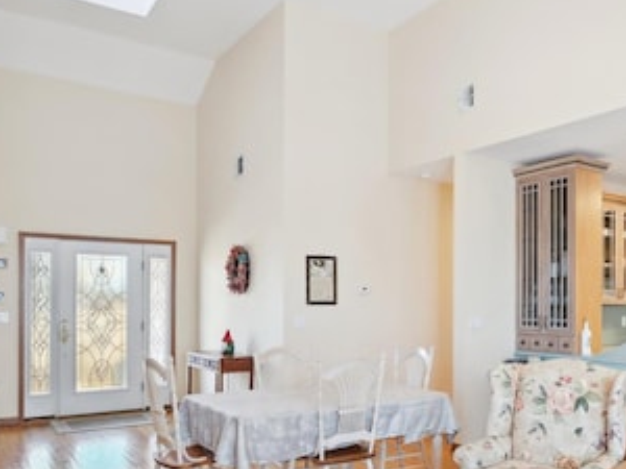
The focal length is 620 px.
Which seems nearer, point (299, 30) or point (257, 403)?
point (257, 403)

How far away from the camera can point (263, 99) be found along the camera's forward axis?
627 centimetres

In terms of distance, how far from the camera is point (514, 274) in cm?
549

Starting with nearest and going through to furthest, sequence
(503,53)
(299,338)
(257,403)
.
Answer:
(257,403) < (503,53) < (299,338)

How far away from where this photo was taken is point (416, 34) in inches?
235

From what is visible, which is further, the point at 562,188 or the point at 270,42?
the point at 270,42

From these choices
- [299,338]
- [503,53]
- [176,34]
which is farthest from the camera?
[176,34]

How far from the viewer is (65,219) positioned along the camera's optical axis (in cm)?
746

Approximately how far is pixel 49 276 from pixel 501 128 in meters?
5.25

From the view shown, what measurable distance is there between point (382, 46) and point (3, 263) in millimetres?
4591

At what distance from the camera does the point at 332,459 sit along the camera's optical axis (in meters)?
3.58

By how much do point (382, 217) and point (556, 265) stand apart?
5.94ft

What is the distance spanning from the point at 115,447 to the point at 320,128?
3.50 meters

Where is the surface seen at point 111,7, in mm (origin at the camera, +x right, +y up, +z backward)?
(-1864, 2148, -6528)

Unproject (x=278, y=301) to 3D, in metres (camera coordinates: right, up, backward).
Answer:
(-0.28, -0.62, -5.72)

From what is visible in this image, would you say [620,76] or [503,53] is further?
[503,53]

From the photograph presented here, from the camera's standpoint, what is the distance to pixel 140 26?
692cm

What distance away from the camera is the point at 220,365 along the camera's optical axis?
610 centimetres

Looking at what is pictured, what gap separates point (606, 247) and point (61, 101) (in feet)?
20.1

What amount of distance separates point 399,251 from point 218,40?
3025mm

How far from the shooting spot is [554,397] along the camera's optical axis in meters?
3.16

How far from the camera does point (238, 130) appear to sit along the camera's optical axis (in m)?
6.86

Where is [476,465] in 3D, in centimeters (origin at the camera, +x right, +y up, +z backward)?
(86, -122, -307)
